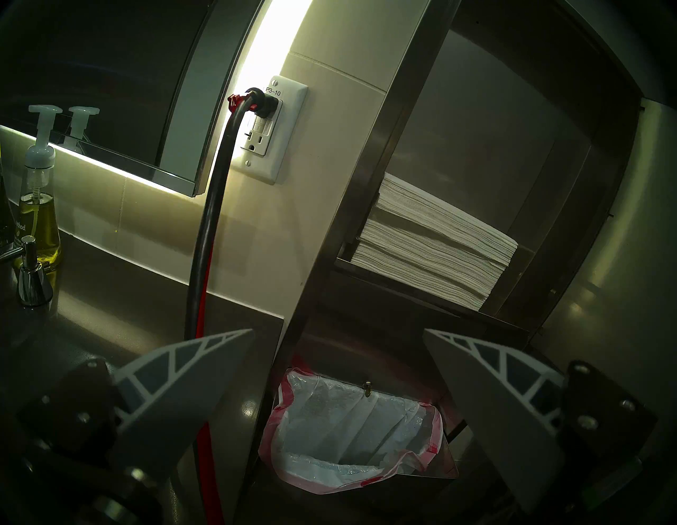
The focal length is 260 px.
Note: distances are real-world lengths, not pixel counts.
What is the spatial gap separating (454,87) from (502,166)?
0.464 ft

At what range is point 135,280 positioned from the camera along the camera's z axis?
1.048 ft

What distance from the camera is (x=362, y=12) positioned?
249 mm

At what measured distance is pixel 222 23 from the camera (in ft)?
0.663

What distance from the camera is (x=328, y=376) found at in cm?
53.1

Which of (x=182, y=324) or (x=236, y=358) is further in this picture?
(x=182, y=324)

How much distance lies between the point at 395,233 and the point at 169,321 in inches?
12.21

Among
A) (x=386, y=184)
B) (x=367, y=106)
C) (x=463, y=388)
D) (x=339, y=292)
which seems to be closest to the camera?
(x=463, y=388)

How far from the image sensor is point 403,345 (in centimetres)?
50.7

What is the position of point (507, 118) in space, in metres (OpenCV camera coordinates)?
(0.261, -0.218, 0.349)

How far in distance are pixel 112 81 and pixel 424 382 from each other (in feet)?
2.357

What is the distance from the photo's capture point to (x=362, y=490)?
0.398 meters

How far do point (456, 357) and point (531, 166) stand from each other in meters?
0.440

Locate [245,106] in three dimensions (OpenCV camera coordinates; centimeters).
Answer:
(-7.9, -13.4, 21.0)

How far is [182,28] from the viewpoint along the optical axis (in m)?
0.200

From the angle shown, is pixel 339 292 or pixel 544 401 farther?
pixel 339 292

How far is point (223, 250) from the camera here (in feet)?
1.126

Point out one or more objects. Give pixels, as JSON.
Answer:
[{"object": "cabinet", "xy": [421, 184]}]
